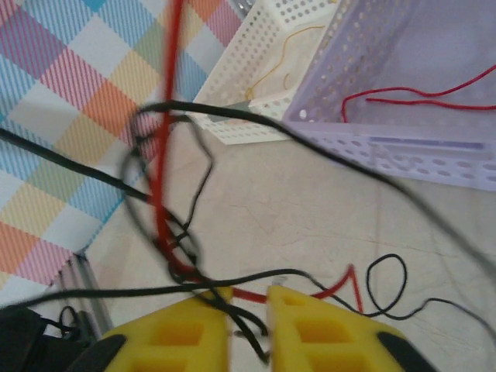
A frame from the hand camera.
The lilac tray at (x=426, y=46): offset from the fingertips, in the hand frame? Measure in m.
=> Shift 0.196 m right, 0.065 m up and 0.296 m forward.
